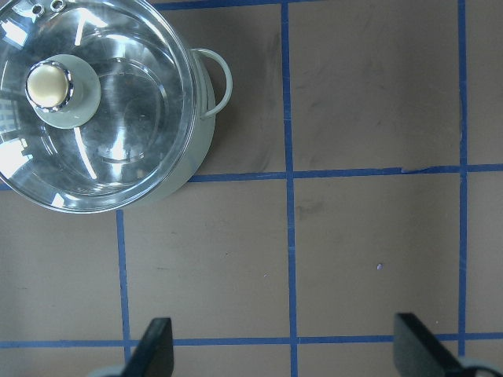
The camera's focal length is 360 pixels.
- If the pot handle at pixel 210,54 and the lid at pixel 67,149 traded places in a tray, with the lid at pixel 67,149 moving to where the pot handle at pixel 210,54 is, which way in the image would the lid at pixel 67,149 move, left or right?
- right
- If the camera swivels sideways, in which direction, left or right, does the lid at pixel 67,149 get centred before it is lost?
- left
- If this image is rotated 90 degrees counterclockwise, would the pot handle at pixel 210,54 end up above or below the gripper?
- below
